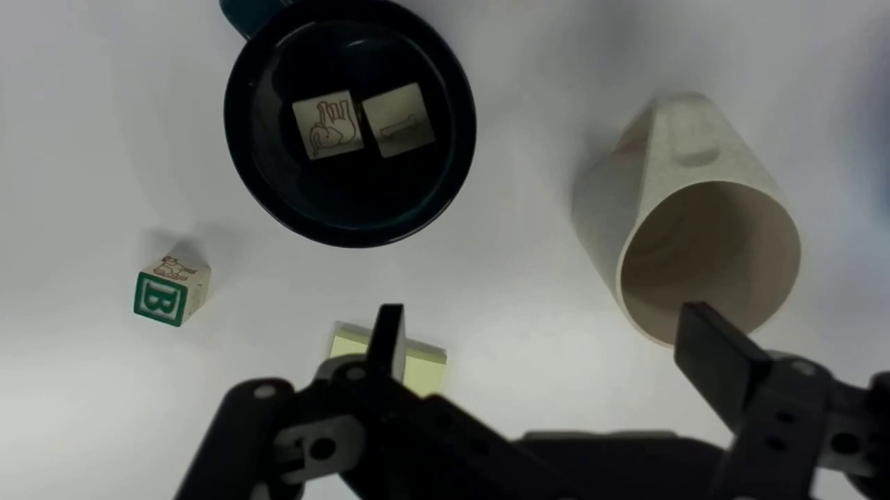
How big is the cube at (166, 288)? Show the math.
Physical size ≈ 4.1 cm
Opposite edges: (137, 279), (204, 300)
Size in pixels = √((204 − 137)² + (300 − 279)²) = 70 px
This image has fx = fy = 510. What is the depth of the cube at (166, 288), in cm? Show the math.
Depth = focal length × physical size ÷ size in pixels = 510 × 4.1 ÷ 70 = 29.9 cm
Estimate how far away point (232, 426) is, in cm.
9.6
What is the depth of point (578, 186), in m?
0.310
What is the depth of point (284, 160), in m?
0.242
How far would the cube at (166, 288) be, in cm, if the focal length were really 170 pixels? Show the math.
Depth = focal length × physical size ÷ size in pixels = 170 × 4.1 ÷ 70 = 10.0 cm
